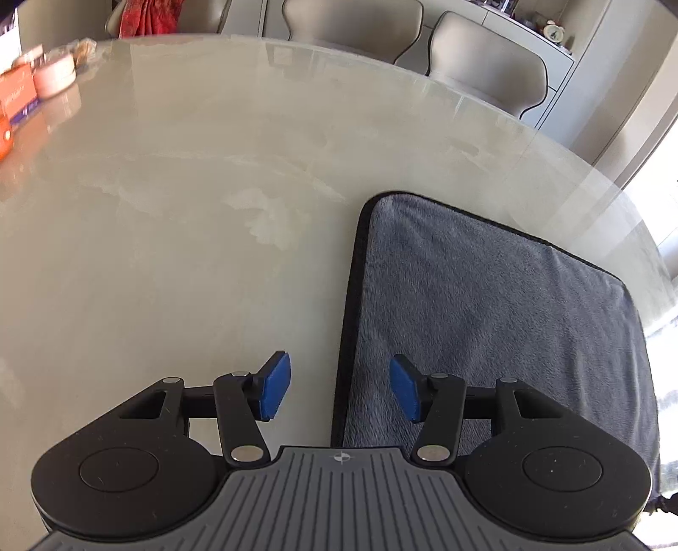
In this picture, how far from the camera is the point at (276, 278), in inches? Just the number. 7.3
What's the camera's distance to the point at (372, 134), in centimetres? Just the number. 29.8
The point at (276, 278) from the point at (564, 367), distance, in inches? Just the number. 8.7
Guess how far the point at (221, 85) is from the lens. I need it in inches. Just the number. 12.1
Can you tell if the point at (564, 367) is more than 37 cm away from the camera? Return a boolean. False
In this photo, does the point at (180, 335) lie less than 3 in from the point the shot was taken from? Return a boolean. False
